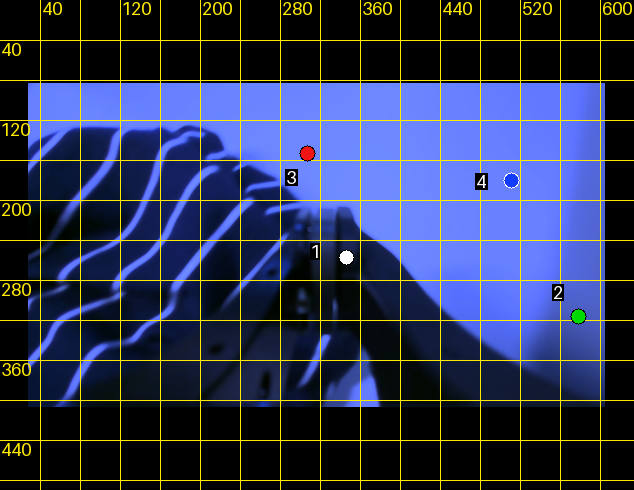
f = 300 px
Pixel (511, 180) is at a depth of 17.7 centimeters.
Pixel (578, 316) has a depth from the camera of 14.5 centimeters.
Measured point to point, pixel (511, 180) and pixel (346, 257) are 14.7 centimeters apart.
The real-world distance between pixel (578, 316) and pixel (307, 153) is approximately 19.7 centimeters.
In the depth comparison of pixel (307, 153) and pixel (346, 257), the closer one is pixel (346, 257).
